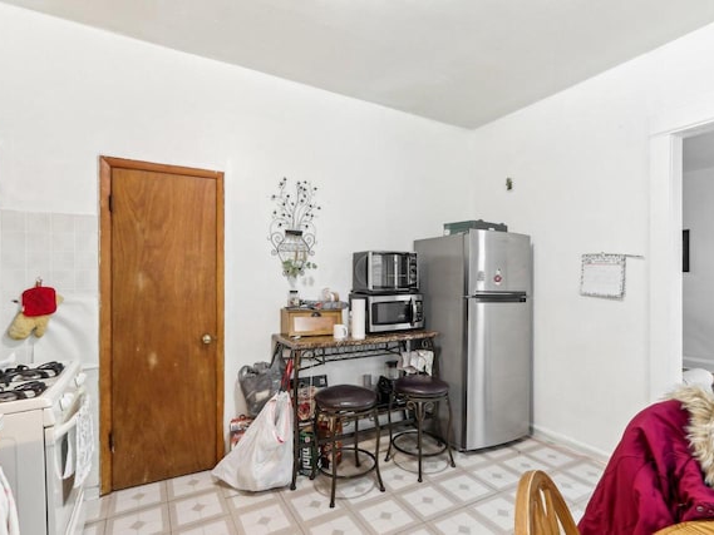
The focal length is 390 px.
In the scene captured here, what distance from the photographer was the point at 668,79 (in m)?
2.43

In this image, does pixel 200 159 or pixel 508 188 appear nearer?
pixel 200 159

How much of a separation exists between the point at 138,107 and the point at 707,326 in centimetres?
692

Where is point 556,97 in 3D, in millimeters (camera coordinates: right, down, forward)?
(1636, -1399, 3123)

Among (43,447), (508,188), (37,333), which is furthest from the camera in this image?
(508,188)

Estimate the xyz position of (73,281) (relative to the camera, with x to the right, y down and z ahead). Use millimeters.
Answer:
(-1680, 81, 2322)

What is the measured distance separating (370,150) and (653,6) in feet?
6.59

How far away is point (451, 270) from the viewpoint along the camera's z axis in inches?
118

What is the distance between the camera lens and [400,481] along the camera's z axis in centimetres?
251

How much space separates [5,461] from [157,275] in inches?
49.5

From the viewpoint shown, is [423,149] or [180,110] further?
[423,149]

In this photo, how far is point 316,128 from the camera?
10.2ft

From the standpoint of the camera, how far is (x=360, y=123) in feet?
10.8

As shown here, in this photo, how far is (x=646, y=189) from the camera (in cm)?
254

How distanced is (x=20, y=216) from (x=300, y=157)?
1.76 metres

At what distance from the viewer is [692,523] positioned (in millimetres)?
995

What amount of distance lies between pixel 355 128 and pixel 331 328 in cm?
170

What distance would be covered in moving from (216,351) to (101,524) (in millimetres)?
1068

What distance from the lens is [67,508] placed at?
5.74ft

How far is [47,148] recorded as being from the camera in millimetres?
2277

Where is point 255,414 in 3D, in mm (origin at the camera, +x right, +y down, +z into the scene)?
(-692, 1000, 2643)

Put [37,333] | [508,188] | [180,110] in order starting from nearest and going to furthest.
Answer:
[37,333]
[180,110]
[508,188]

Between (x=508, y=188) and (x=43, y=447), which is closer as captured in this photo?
(x=43, y=447)
